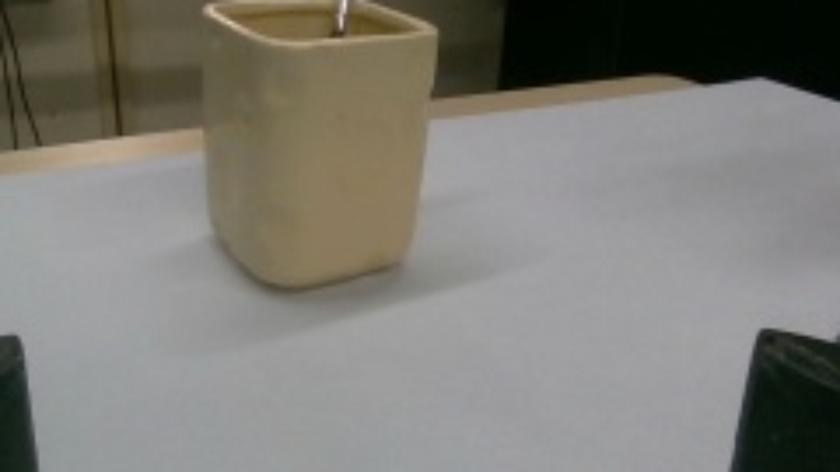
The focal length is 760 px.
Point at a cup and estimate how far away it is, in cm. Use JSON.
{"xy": [320, 134], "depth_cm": 29.5}
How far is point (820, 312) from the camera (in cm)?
34.2
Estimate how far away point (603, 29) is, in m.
1.479
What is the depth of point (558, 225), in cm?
40.9
